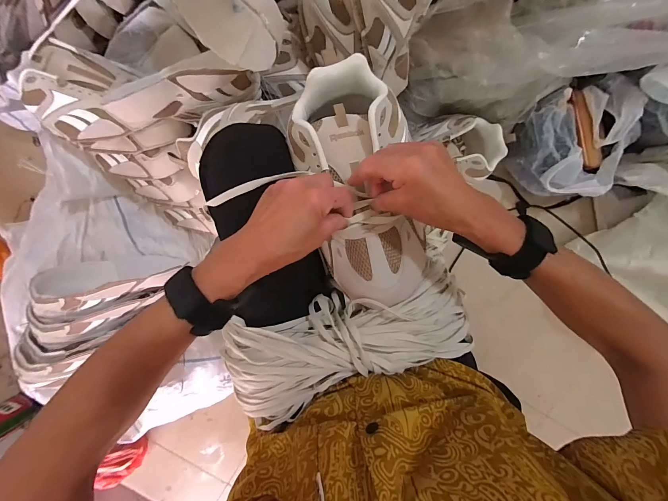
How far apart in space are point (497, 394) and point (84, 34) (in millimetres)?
894

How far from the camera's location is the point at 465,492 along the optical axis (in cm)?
22.2

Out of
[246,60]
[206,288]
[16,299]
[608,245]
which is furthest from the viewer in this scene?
[608,245]

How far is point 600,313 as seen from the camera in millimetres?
254

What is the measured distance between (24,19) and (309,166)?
0.730m

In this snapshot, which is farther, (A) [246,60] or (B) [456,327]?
(A) [246,60]

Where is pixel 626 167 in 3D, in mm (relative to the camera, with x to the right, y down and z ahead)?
(630, -179, 659)

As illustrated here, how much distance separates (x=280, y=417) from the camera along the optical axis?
0.355 m

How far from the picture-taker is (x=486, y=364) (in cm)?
85.5

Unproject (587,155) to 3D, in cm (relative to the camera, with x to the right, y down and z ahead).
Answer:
(48.8, -18.3, 58.6)

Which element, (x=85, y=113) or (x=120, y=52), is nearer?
(x=85, y=113)

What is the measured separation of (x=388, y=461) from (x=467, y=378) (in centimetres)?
15.5

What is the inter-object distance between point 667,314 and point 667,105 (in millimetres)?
405

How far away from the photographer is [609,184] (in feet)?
1.878

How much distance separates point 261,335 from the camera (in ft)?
1.121

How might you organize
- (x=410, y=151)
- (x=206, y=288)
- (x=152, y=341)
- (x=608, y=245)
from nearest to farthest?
(x=152, y=341) → (x=206, y=288) → (x=410, y=151) → (x=608, y=245)

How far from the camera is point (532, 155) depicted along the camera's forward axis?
0.621m

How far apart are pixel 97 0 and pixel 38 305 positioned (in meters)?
0.522

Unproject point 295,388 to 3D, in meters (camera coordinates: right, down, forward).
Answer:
(-0.043, 0.156, 0.344)

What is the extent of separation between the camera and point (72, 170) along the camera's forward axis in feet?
1.825

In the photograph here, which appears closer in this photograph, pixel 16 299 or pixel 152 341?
pixel 152 341

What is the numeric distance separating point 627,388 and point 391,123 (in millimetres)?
330

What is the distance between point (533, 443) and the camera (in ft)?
0.902
